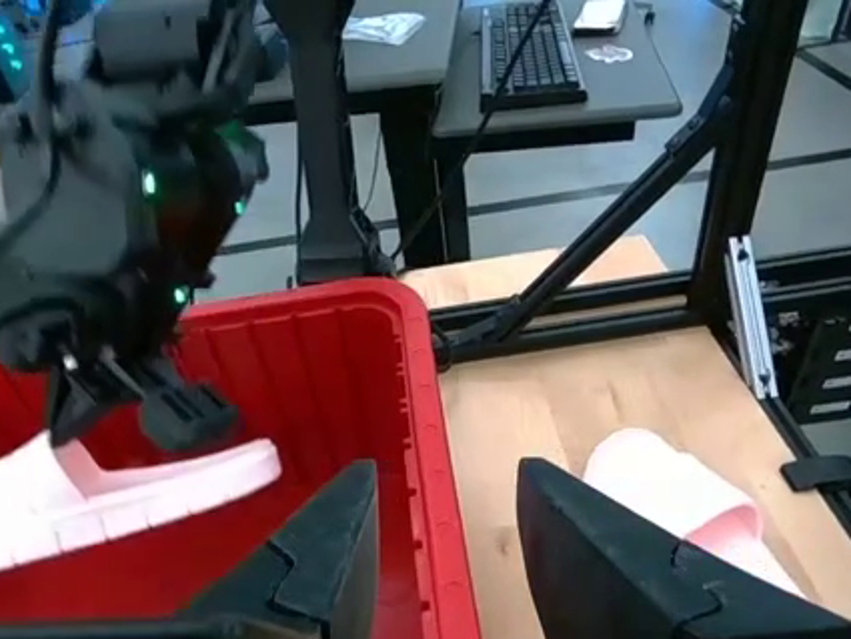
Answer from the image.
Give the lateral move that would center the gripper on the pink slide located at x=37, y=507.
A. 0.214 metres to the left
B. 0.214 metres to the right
A

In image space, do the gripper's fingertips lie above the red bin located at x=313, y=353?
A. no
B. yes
A

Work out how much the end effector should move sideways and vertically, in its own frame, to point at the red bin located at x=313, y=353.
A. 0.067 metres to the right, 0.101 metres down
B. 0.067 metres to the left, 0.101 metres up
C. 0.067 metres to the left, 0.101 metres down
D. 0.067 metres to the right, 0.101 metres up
C

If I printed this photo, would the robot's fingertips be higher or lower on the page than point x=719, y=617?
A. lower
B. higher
B

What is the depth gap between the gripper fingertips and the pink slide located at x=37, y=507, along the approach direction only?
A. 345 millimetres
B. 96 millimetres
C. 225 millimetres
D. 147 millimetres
C

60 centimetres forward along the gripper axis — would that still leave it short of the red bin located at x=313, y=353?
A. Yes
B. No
B

